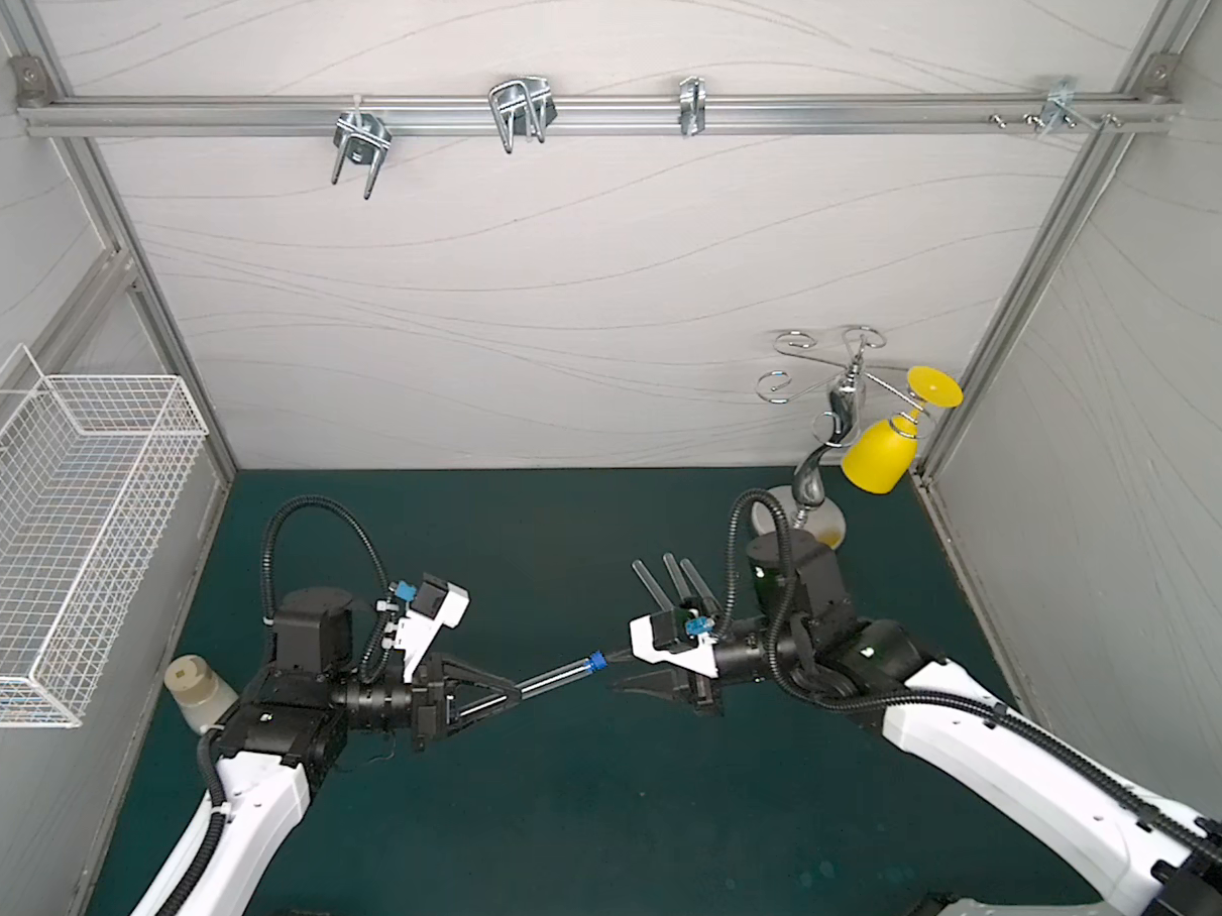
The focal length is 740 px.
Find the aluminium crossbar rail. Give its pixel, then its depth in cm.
(33, 113), 77.8 cm
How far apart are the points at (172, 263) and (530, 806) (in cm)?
83.9
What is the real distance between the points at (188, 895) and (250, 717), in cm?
15.2
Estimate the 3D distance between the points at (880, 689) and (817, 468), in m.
0.589
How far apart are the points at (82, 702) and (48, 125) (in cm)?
62.9
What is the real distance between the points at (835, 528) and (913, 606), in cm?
16.1
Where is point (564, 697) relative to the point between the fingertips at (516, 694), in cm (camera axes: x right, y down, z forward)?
4.6, 0.4, 0.4
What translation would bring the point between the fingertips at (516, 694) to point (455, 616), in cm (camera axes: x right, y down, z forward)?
-5.2, -7.7, -3.6
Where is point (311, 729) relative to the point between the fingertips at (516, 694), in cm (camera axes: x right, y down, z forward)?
-15.3, 0.1, -12.3
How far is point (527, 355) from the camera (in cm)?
110.4
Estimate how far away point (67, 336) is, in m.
0.812
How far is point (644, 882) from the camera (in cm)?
83.1
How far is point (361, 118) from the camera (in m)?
0.790
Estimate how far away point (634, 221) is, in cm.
93.5
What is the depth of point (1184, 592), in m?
0.784
